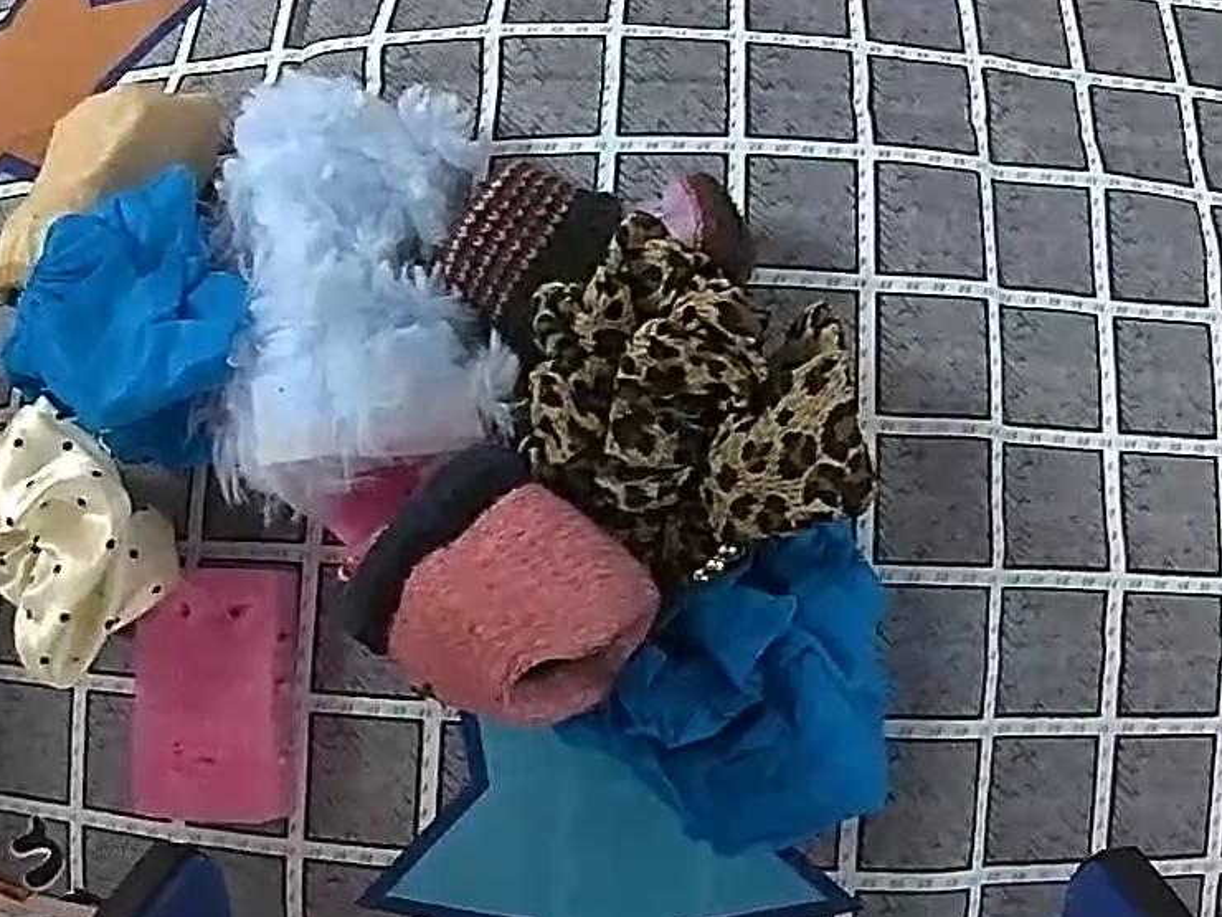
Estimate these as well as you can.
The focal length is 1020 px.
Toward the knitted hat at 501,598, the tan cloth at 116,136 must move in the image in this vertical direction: down.
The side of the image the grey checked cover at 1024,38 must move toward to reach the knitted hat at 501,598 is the left.
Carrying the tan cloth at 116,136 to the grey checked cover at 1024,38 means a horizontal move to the right in the frame.
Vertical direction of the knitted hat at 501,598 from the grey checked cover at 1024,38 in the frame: down
